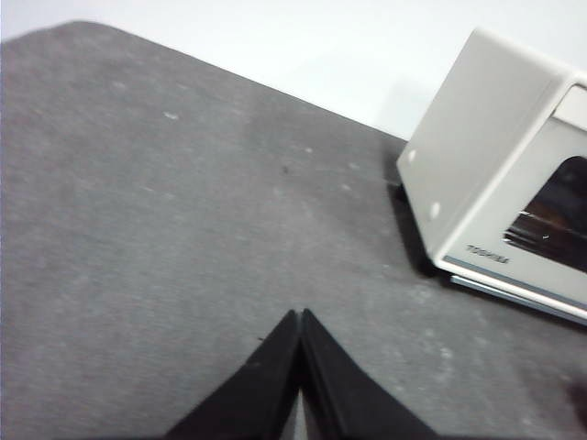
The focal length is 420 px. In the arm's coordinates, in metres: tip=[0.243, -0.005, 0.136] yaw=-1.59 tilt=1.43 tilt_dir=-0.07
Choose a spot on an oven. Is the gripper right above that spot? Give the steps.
Oven: pixel (500, 164)
Spot straight below the gripper: below the picture
Offset right in the picture ≈ 0.154 m
Offset up in the picture ≈ 0.209 m
Picture right, in the arm's axes = (cos(yaw), sin(yaw)) = (cos(-1.59), sin(-1.59)) = (-0.019, -1.000)
Picture up, in the arm's axes = (-sin(yaw), cos(yaw)) = (1.000, -0.019)
Move = offset right × picture right + offset up × picture up = 0.154 × (-0.019, -1.000) + 0.209 × (1.000, -0.019) = (0.206, -0.158) m
Target = tip + move = (0.243, -0.005) + (0.206, -0.158) = (0.449, -0.163) m
Length of the move = √(0.206² + (-0.158)²) = 0.260 m
Lined up (within 0.02 m)? 0.260 ≥ 0.02, so no
